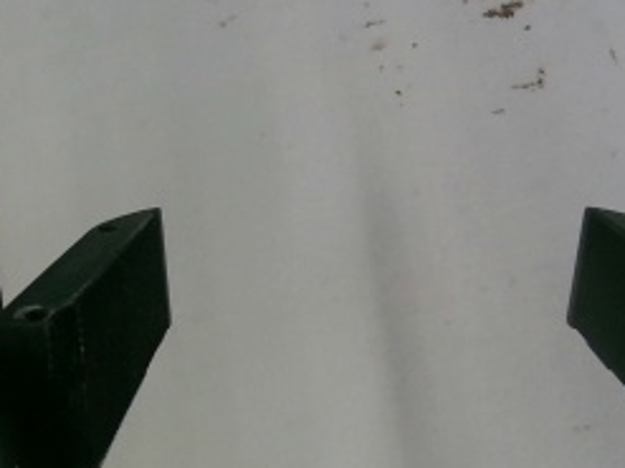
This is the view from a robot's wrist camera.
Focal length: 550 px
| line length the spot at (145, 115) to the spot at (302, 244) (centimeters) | 8.9 |
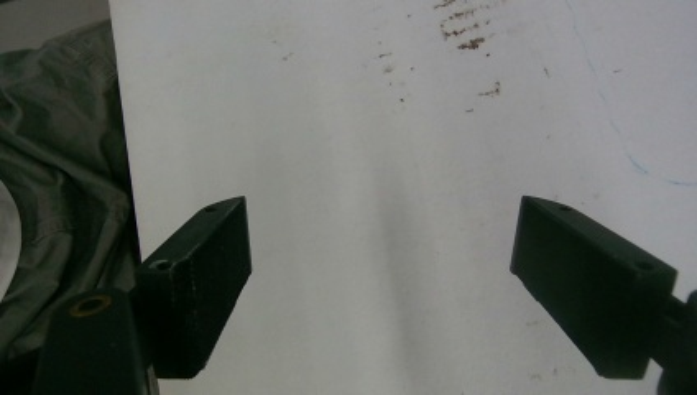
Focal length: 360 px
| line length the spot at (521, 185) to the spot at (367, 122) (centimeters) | 9.8 |
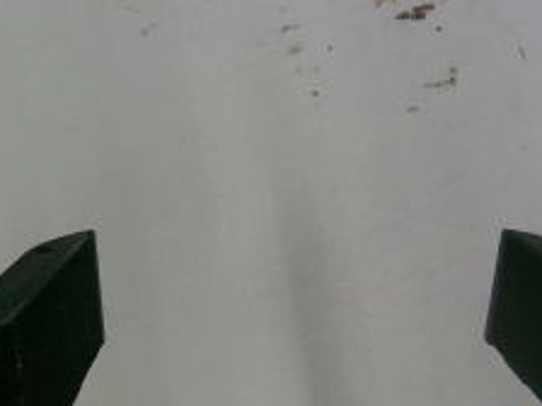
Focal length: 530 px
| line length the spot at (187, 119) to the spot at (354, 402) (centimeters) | 13.6 |
